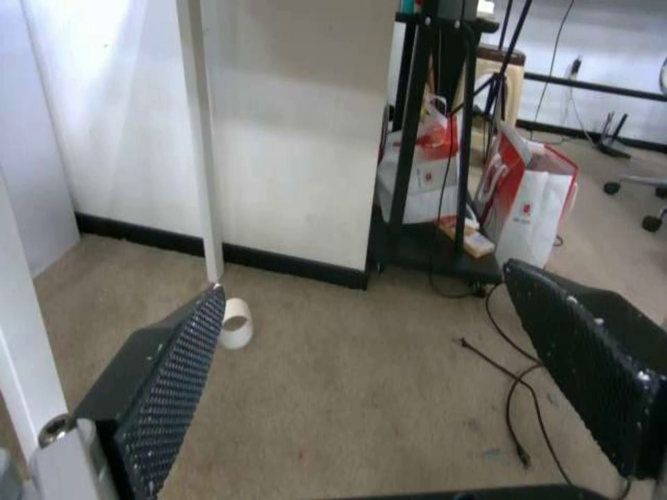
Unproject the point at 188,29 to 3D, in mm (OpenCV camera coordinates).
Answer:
(-299, -348, 681)

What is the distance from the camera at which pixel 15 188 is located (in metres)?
0.778

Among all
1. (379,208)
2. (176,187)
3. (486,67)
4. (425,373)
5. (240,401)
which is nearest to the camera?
(240,401)

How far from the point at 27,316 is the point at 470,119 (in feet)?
3.148

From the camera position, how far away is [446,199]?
101.3 cm

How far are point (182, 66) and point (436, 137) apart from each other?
0.681m

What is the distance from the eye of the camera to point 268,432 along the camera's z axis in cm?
63.4

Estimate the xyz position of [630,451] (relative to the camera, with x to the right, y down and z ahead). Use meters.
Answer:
(0.061, 0.030, 0.071)

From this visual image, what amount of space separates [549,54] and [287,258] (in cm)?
245.1

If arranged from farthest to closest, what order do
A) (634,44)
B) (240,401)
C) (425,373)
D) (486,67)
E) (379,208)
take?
1. (634,44)
2. (486,67)
3. (379,208)
4. (425,373)
5. (240,401)

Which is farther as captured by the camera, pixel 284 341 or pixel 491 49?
pixel 491 49

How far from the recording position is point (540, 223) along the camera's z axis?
1.060 m

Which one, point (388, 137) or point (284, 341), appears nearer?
point (284, 341)

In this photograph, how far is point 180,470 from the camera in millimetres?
572

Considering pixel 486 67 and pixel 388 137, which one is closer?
pixel 388 137

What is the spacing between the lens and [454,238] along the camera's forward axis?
1.071 metres

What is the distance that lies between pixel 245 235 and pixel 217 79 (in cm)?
31.3

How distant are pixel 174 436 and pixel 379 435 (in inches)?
24.55

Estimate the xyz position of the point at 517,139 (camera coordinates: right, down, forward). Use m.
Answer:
(0.585, -0.284, 1.089)

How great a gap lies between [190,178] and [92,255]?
326 millimetres

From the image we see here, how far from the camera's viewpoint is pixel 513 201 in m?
1.038

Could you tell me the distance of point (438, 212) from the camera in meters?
1.030

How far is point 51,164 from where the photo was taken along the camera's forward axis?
86.0 cm
